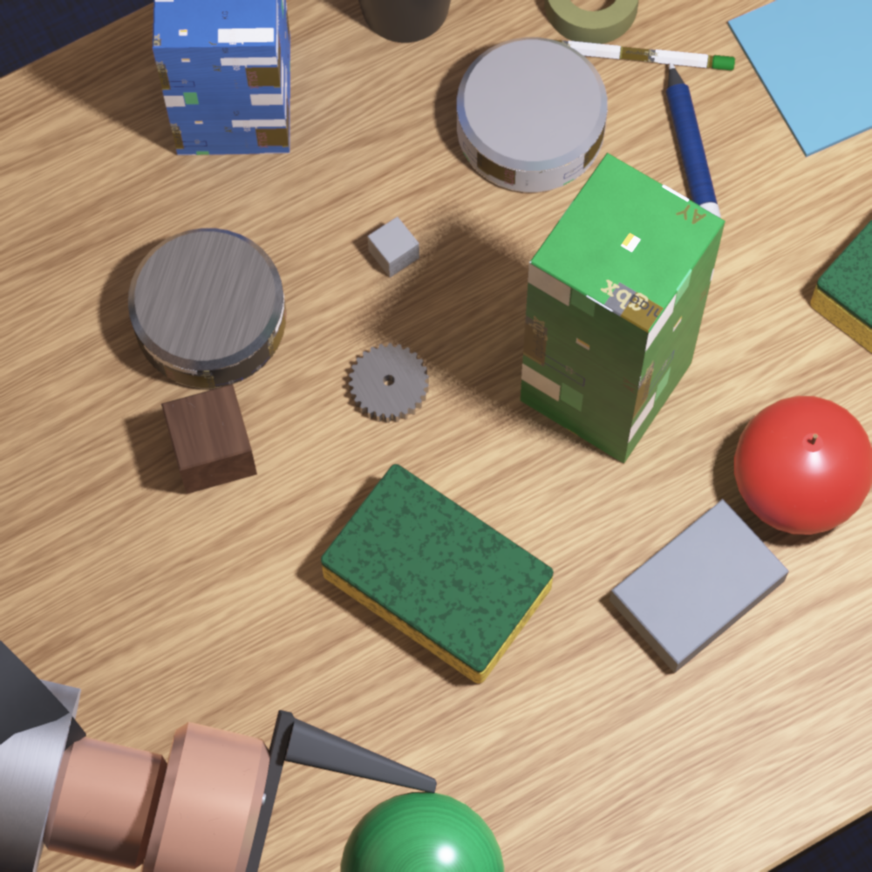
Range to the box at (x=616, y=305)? I'd estimate 117 cm.
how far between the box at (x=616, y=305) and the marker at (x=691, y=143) Somewhere around 25 cm.
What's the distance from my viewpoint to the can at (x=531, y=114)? Roughly 138 cm.
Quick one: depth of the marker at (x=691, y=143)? Depth: 139 cm.
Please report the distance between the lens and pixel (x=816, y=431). The depth is 127 cm.
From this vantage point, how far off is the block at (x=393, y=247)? Somewhere near 136 cm.
